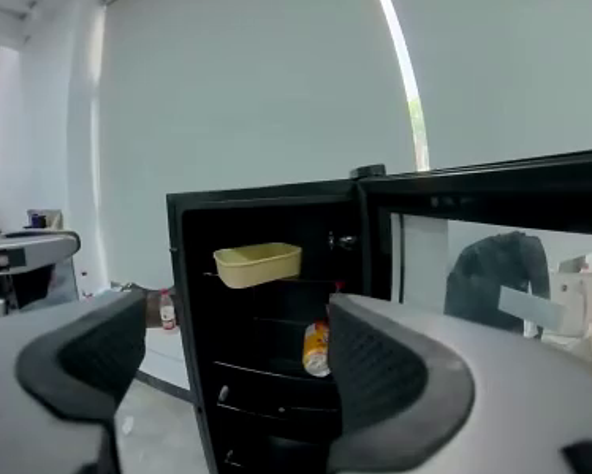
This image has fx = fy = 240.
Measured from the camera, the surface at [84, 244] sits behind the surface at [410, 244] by 31.2 in.
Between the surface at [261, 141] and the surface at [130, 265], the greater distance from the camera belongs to the surface at [130, 265].
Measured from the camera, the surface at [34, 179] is 40.0 in away.
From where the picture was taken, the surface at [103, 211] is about 45.9 in away.
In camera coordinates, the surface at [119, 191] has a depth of 43.8 in.
